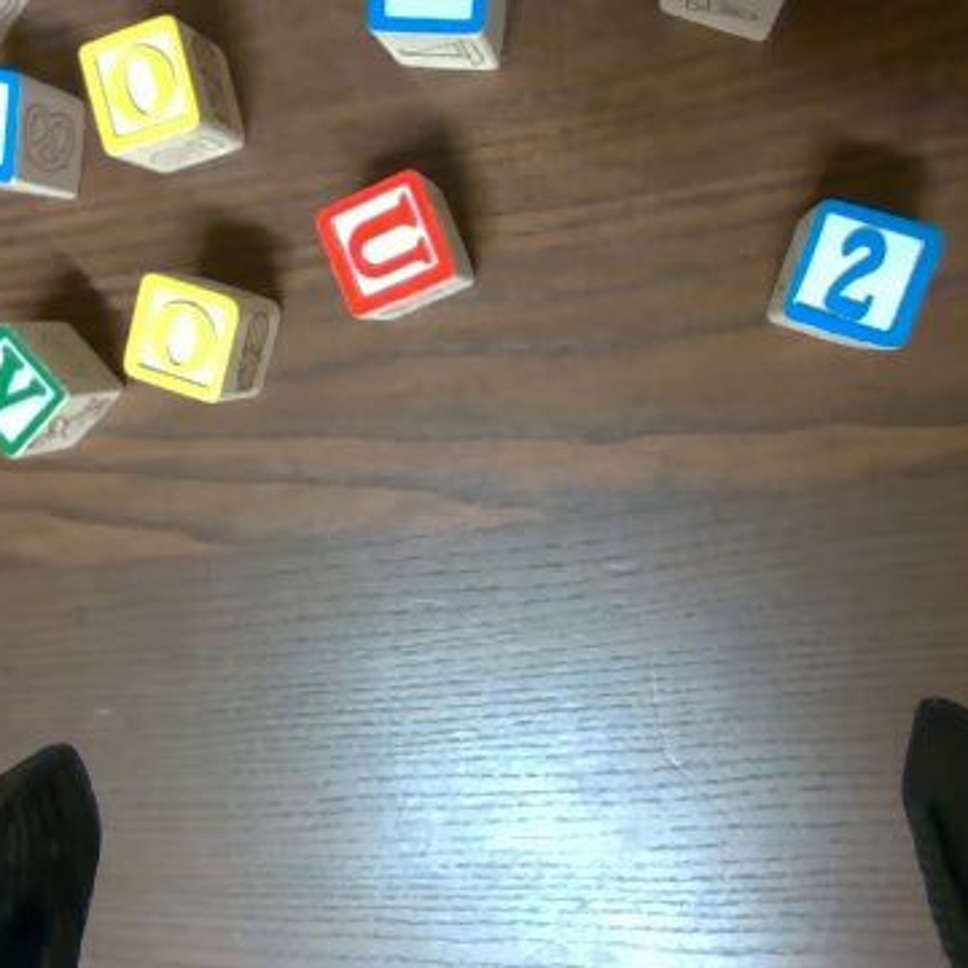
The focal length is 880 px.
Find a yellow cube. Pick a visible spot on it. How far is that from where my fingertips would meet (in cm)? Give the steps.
Where the fingertips would meet: at (470, 800), depth ≈ 9.5 cm
Yellow cube: at (162, 92), depth ≈ 23.1 cm
Ahead = object depth - fingertip depth = 23.1 - 9.5 = 13.6 cm
Right of the fingertips ≈ -8.2 cm
Down from the fingertips ≈ -13.8 cm
Total distance = sqrt(ahead^2 + right^2 + down^2) = sqrt(13.6^2 + (-8.2)^2 + (-13.8)^2) = 21.0 cm
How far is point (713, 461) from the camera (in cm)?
25.0
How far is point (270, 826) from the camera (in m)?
0.296
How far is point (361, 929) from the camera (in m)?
0.296
